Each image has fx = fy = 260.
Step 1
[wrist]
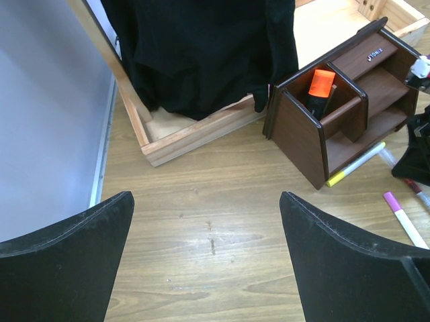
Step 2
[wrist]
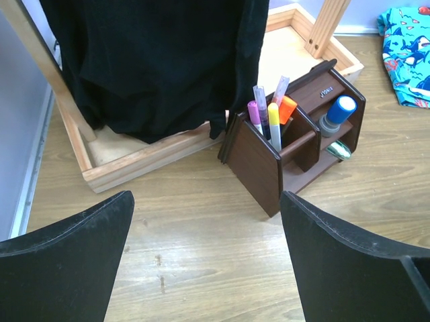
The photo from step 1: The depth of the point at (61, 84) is 45.3 cm.
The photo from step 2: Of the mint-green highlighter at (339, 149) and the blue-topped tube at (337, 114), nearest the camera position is the blue-topped tube.
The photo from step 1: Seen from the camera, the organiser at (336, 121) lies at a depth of 34.7 cm.
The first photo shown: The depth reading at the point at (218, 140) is 48.3 cm.
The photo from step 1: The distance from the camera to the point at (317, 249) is 9.6 cm.
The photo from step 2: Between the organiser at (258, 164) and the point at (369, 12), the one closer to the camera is the organiser at (258, 164).
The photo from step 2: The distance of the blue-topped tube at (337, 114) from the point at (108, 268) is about 34.7 cm.
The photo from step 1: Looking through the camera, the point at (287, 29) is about 26.0 cm away.
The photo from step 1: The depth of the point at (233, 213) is 42.4 cm.
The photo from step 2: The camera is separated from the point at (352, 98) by 39.6 cm.
